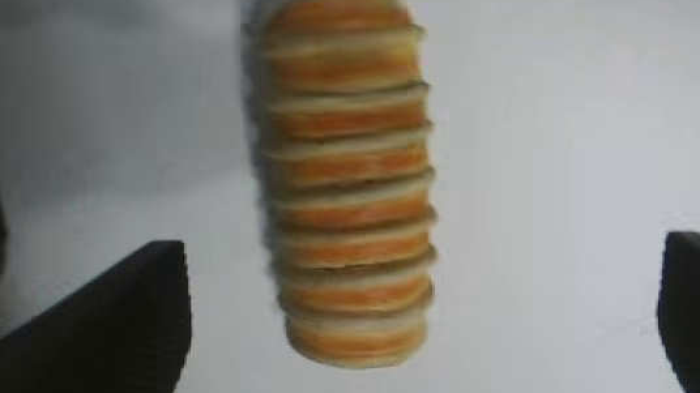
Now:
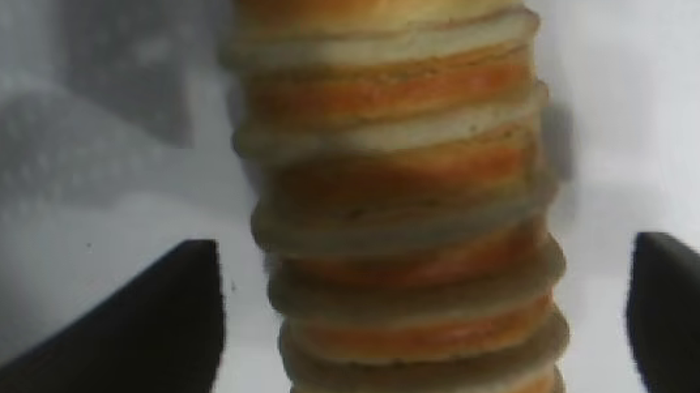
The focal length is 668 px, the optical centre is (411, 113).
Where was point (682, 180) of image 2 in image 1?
[557, 153]
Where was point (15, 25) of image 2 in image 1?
[99, 34]
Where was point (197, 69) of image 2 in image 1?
[227, 69]
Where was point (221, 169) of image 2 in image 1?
[241, 139]
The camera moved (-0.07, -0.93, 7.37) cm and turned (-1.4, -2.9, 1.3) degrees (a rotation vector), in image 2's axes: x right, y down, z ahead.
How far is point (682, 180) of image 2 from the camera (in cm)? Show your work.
Match in image 1: (557, 153)
Lens distortion: small
Corrected for the turn = (557, 153) rotated by (1.4, 2.9, -1.3) degrees = (593, 133)
Disparity in x = 593 - 682 = -89 px
Pixels from centre = 593 - 411 = 182 px
Depth = (focal length * move right - pixels from centre * move ahead) / disparity = (668 * (-0.07) - 182 * 7.37) / (-89) = (-46.76 - 1341.34) / (-89) = -1388.1 / (-89) = 15.6 cm
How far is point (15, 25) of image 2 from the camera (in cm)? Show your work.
Match in image 1: (99, 34)
Lens distortion: small
Corrected for the turn = (99, 34) rotated by (1.4, 2.9, -1.3) degrees = (137, 26)
Disparity in x = 137 - 15 = 122 px
Pixels from centre = 137 - 411 = -274 px
Depth = (focal length * move right - pixels from centre * move ahead) / disparity = (668 * (-0.07) - (-274) * 7.37) / 122 = (-46.76 - (-2019.38)) / 122 = 1972.62 / 122 = 16.2 cm
